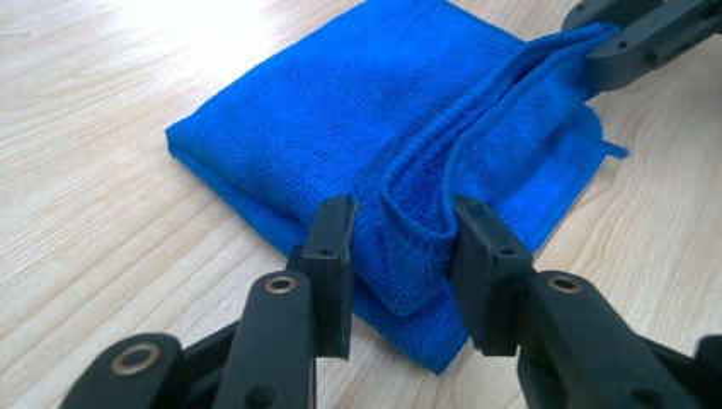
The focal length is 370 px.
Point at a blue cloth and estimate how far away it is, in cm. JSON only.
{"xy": [412, 109], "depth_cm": 15.4}
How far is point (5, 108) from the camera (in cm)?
17.4
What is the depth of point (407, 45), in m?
0.178
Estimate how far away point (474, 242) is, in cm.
8.1
